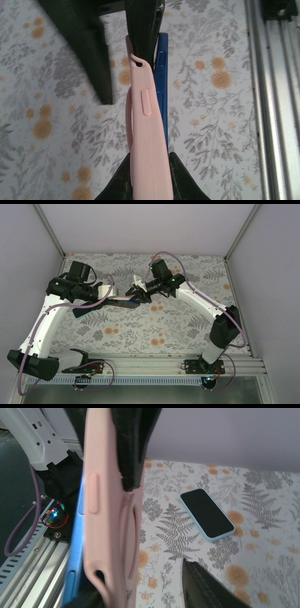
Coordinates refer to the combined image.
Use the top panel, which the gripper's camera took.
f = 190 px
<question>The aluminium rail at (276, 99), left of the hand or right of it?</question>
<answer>right</answer>
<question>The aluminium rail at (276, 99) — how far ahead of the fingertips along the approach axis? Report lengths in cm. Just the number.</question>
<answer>25.9</answer>
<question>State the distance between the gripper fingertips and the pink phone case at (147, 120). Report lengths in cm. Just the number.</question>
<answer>3.0</answer>
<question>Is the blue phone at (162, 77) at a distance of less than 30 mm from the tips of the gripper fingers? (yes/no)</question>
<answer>No.</answer>
